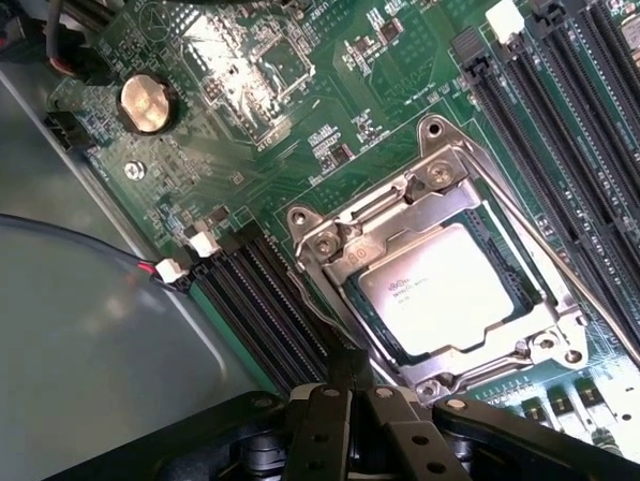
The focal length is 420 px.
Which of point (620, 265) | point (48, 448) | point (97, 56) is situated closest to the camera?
point (48, 448)

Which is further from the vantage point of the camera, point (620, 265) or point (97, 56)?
point (97, 56)

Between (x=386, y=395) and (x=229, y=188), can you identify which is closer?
(x=386, y=395)

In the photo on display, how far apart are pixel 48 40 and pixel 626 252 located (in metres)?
0.190

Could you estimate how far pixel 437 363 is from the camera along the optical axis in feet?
0.510

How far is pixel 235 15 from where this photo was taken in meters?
0.141

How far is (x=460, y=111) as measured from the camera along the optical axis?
13.4 centimetres

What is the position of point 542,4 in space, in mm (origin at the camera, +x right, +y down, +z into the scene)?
(55, -58, 104)

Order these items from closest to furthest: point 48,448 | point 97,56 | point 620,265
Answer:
1. point 48,448
2. point 620,265
3. point 97,56

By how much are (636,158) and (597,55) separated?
3.2 centimetres

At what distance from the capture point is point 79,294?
0.143 meters

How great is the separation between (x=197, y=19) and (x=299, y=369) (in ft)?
0.456

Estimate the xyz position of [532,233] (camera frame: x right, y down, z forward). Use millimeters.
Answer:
(68, -2, 134)

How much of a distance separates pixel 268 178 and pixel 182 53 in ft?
0.174

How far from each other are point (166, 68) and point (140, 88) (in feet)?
0.039

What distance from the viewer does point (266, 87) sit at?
146mm

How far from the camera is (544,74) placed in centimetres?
12.1

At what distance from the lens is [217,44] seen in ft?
0.477

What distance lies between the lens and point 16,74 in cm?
16.5

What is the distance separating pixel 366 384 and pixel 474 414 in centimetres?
3.4

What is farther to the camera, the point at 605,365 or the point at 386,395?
the point at 605,365

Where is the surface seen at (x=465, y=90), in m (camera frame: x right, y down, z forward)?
(0.045, -0.046, 0.131)

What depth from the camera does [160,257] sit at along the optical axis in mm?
180
